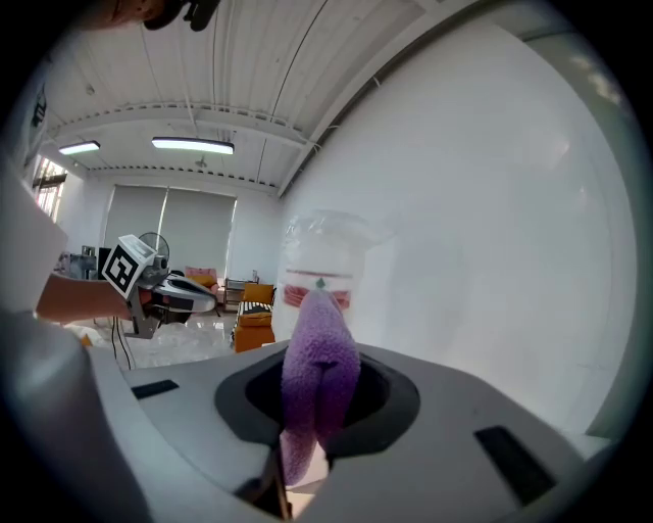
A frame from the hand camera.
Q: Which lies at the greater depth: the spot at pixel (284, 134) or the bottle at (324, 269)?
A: The spot at pixel (284, 134).
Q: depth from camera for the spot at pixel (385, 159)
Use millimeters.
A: 784 mm.
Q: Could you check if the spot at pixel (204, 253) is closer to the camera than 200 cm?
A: No.
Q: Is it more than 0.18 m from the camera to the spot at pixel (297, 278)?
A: Yes.
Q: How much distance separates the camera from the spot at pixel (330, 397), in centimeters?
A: 6 cm.
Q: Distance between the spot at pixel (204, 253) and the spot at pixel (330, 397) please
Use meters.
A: 3.90 m.
